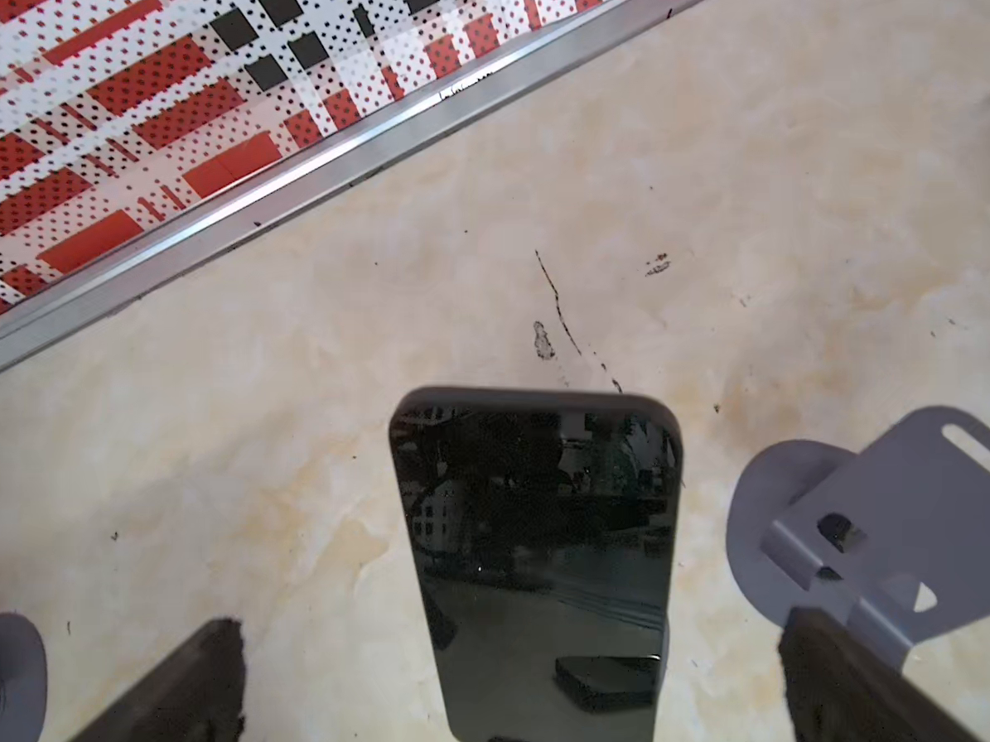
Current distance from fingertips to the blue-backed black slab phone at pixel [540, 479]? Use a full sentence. The gap from the gripper tips to the blue-backed black slab phone is around 4.4cm.
